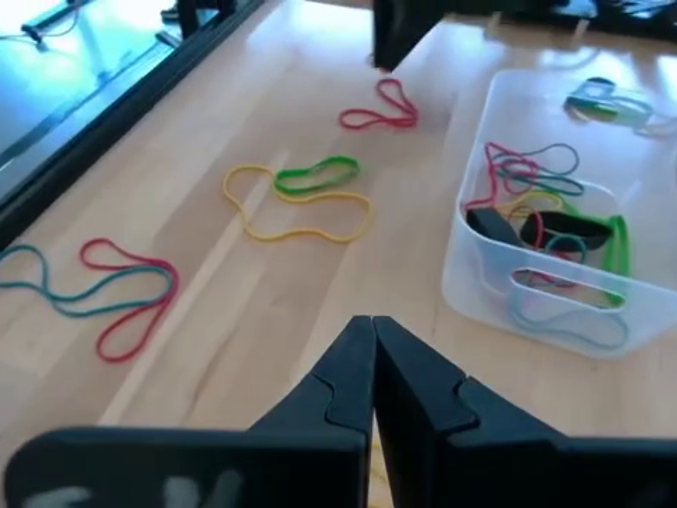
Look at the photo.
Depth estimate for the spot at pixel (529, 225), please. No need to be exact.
About 34 cm.
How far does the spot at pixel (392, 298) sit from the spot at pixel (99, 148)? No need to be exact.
Around 29 cm, point to point.
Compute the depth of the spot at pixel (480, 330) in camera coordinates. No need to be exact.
Maybe 30 cm.
